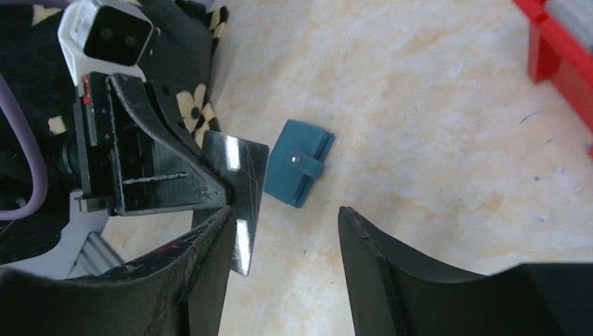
The side-to-side move that centers the gripper on the red plastic bin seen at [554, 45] is 19cm to the right.
Projected onto the approach axis, the distance from the fingertips to the red plastic bin comes to 12cm.
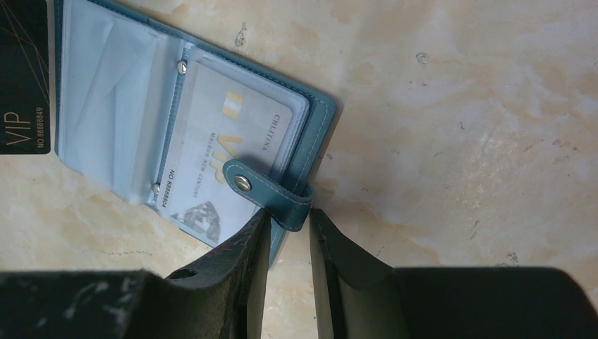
The side-to-side move that centers the gripper on the dark card is 13cm to the left.
Projected onto the approach axis, the distance from the fingertips to the dark card comes to 8cm.
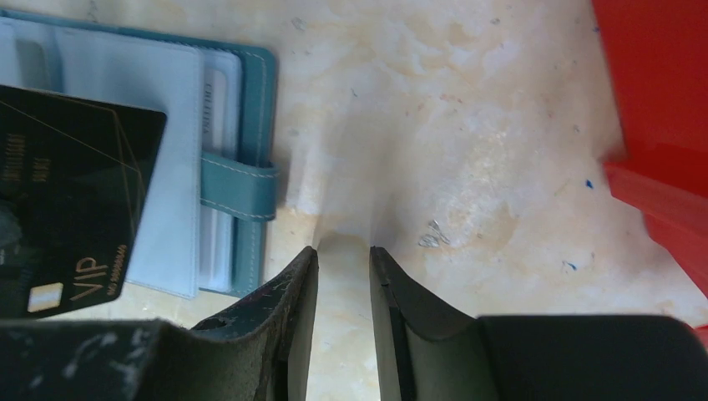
The side-to-side move that centers the gripper on the dark card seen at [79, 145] is 8cm to the left.
Projected onto the approach axis, the distance from the fingertips to the card holder seen at [240, 181] comes to 1cm.
